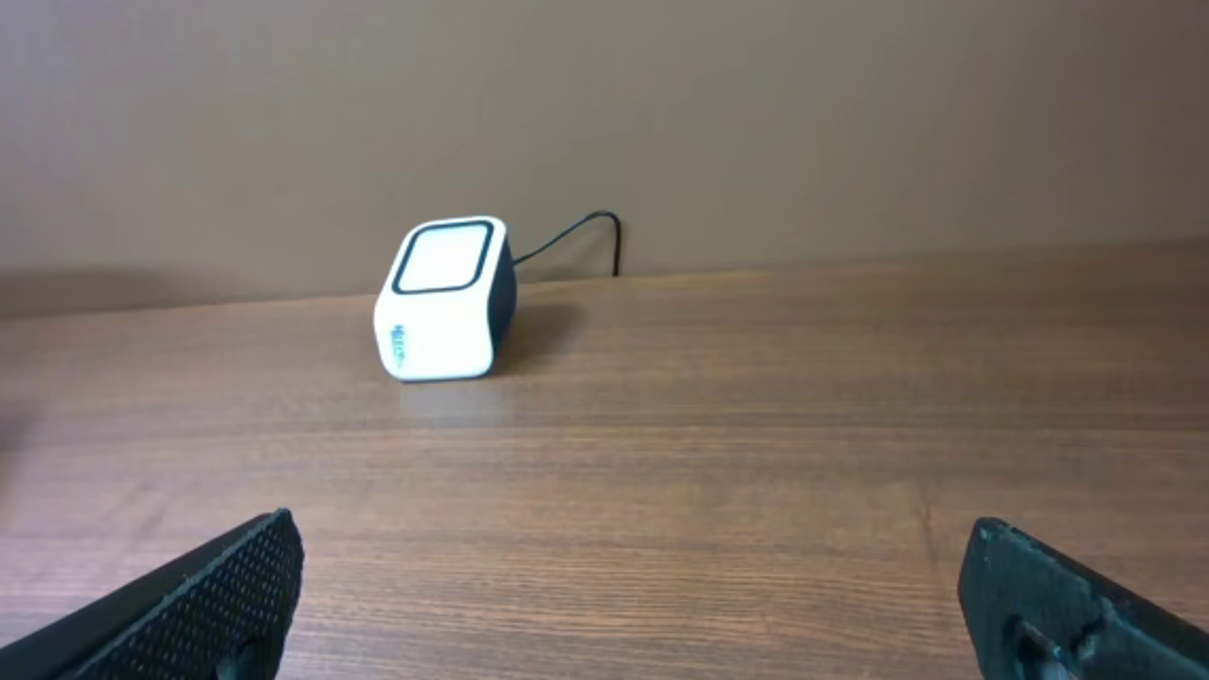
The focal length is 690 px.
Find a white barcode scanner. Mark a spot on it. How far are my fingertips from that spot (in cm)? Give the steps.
Where the fingertips would meet: at (629, 548), depth: about 9.5 cm
White barcode scanner: at (447, 299), depth: about 50.0 cm
Ahead = object depth - fingertip depth = 50.0 - 9.5 = 40.5 cm
Right of the fingertips: about -13.3 cm
Down from the fingertips: about -3.2 cm
Distance = sqrt(ahead^2 + right^2 + down^2) = sqrt(40.5^2 + (-13.3)^2 + (-3.2)^2) = 42.7 cm
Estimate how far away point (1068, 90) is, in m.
0.525
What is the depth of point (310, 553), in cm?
36.9
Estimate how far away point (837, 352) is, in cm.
47.9
